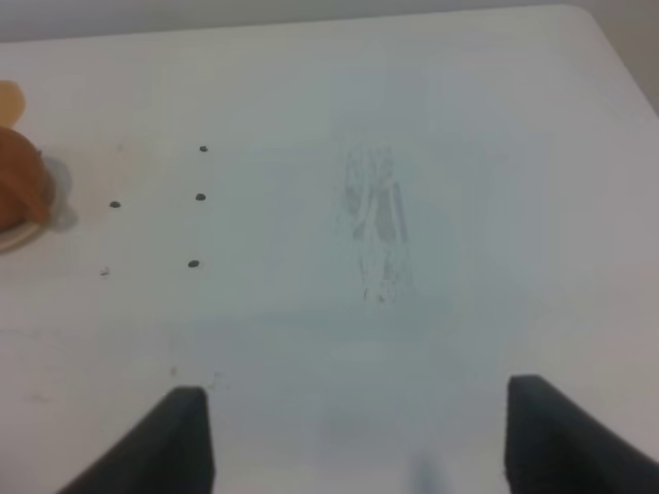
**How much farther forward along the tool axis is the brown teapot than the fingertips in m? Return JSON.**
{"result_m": 0.359}

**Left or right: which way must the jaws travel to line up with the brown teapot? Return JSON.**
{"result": "left"}

